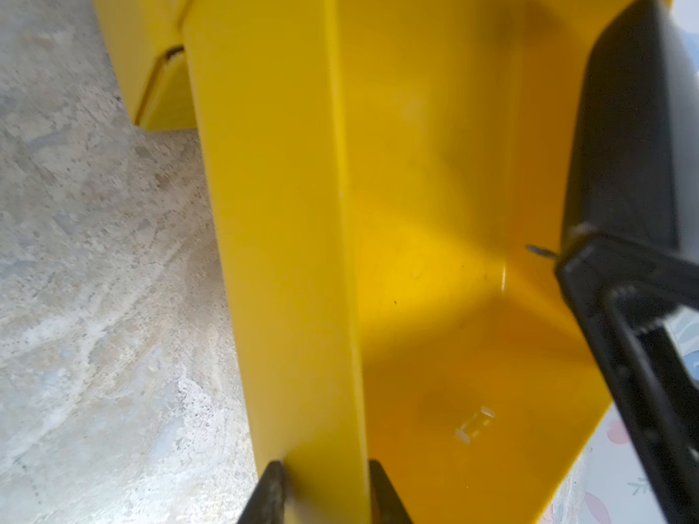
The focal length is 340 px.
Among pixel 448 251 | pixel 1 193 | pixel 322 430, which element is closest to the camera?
pixel 322 430

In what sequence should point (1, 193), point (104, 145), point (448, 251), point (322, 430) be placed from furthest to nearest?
point (448, 251)
point (104, 145)
point (1, 193)
point (322, 430)

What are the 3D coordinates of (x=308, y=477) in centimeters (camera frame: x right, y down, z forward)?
(-1.1, 5.2, 8.4)

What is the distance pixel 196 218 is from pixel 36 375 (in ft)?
0.286

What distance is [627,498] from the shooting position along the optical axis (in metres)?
0.573

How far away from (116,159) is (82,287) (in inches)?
2.07

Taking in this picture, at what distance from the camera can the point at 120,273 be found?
0.140 m

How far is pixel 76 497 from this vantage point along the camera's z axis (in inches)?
5.08

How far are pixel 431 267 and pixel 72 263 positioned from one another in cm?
16.2

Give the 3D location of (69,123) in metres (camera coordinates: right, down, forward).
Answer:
(-0.111, -0.052, 0.128)

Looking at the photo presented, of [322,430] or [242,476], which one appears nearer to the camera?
[322,430]

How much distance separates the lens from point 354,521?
73mm

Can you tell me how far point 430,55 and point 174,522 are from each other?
0.237 m

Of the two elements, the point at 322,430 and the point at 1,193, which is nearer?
the point at 322,430

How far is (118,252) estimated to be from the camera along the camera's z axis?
139mm

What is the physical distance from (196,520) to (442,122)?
8.74 inches

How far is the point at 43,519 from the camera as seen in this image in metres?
0.122

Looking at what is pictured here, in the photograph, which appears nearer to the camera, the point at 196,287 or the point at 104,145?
the point at 104,145

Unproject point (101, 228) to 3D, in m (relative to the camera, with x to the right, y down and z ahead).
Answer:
(-0.105, -0.013, 0.135)

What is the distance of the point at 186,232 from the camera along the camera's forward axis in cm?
15.7

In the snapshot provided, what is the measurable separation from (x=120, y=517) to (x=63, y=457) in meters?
0.038

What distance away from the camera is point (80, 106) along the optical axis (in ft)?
0.428

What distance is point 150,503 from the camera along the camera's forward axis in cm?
14.7
